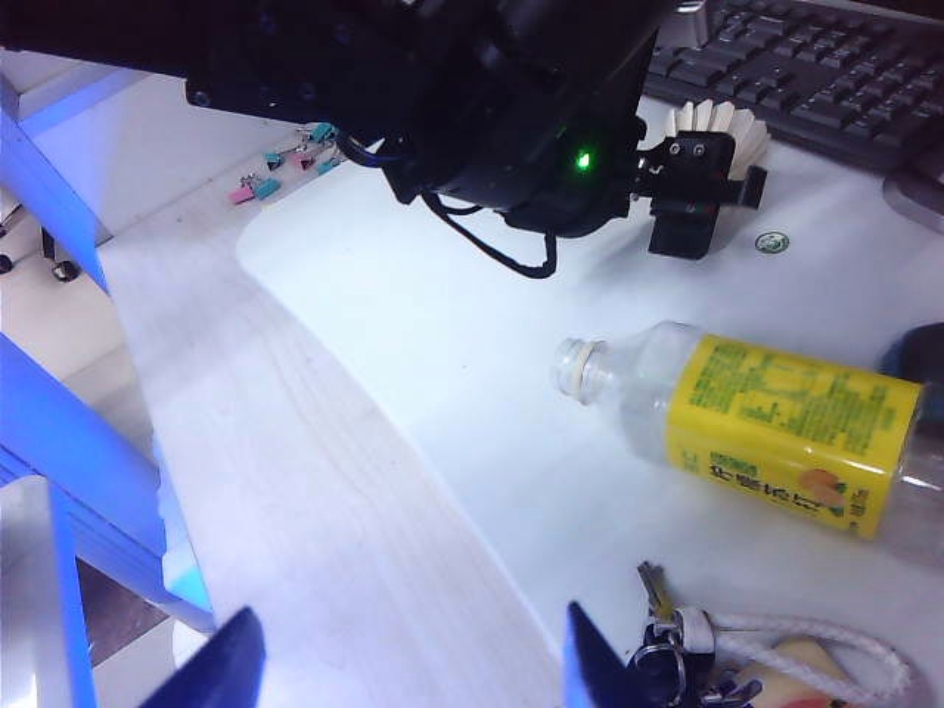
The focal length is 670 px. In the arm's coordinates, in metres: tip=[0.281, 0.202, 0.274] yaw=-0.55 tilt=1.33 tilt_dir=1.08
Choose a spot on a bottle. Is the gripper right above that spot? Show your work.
Bottle: at (837, 443)
Going straight down, the gripper lands: below the image
Error right in the image ≈ 0.108 m
Error up in the image ≈ 0.113 m
Image right, in the arm's axes = (cos(yaw), sin(yaw)) = (cos(-0.55), sin(-0.55)) = (0.853, -0.523)
Image up, in the arm's axes = (-sin(yaw), cos(yaw)) = (0.523, 0.853)
Move = error right · image right + error up · image up = 0.108 · (0.853, -0.523) + 0.113 · (0.523, 0.853) = (0.151, 0.040) m
Goal = tip + move = (0.281, 0.202) + (0.151, 0.040) = (0.432, 0.242) m
Length of the move = √(0.151² + 0.040²) = 0.156 m
Lined up (within 0.02 m)? 0.156 ≥ 0.02, so no
